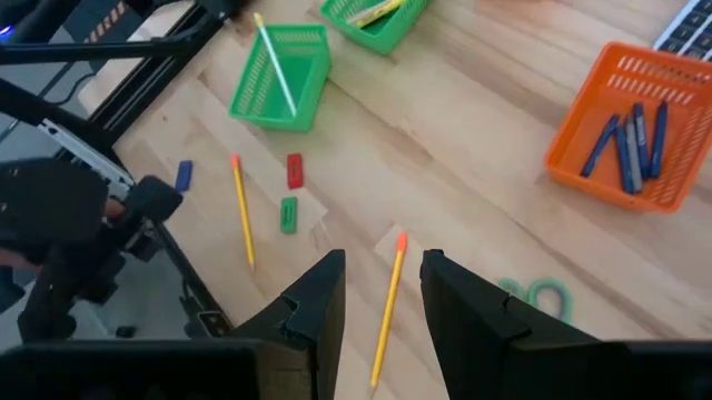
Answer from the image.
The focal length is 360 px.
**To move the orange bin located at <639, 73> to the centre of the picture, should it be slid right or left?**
left

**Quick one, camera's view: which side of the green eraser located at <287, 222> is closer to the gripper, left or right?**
right

